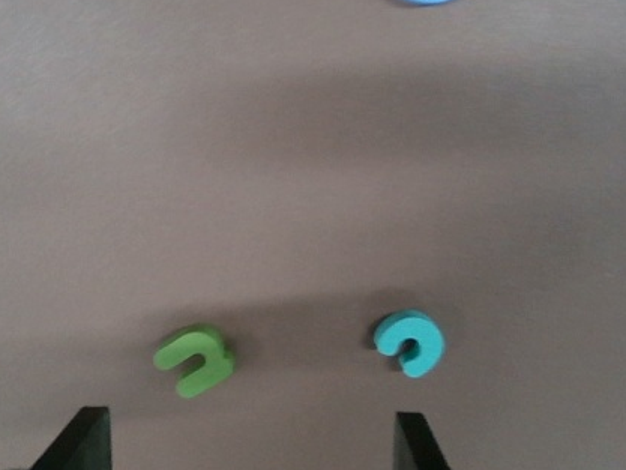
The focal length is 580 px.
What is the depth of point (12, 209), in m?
0.210
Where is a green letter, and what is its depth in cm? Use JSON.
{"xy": [216, 367], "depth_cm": 21.9}
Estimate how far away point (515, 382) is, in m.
0.242
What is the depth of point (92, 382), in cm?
22.8
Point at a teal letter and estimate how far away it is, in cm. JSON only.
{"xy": [412, 346], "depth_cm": 23.2}
